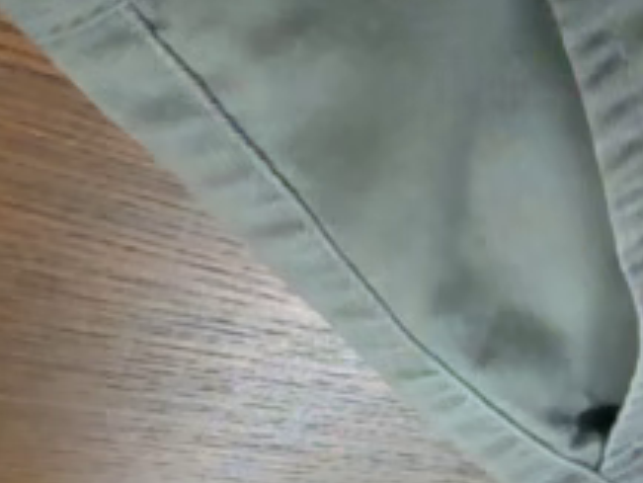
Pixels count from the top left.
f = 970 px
* **more distant of pixel (306, 37) / pixel (555, 395):** Pixel (555, 395)
* **more distant of pixel (229, 368) / pixel (265, 54):** Pixel (229, 368)
* **more distant of pixel (632, 84) / pixel (152, 122):** Pixel (632, 84)
* **direct distance pixel (229, 368)–pixel (632, 84):** 0.082 m
* **pixel (386, 176) z-depth:** 0.155 m
* **Distance (pixel (152, 122), pixel (386, 176)):** 0.039 m
* **range pixel (306, 37) to pixel (265, 54):** 0.006 m
